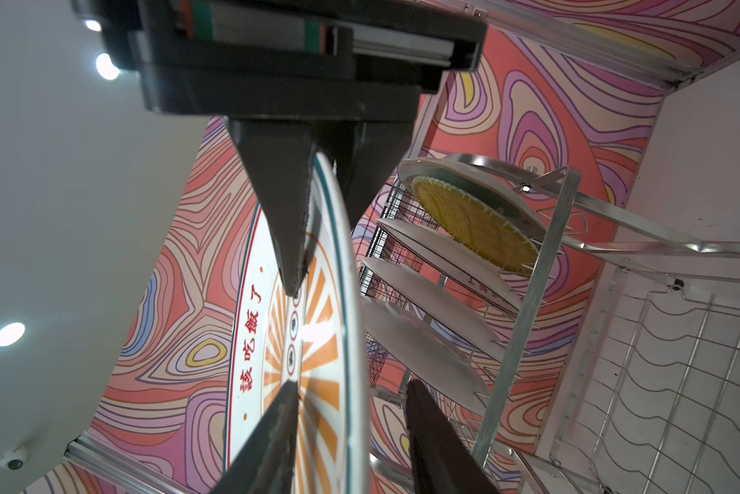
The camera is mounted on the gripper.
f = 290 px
1. Give the horizontal offset in the image from the fingertips to the white plate @ 430,298. A rough figure will do. Use a full sentence.
Lining my fingers up with the white plate @ 430,298 takes a sideways move of 8 centimetres right.
2. Determine if the end effector, advanced 30 centimetres along its pointing direction, would still be short of the white plate @ 430,298.
no
